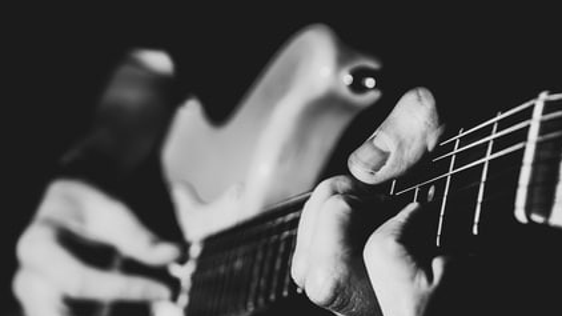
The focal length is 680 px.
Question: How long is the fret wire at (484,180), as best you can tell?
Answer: 42 mm

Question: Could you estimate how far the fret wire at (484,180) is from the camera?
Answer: 228 mm

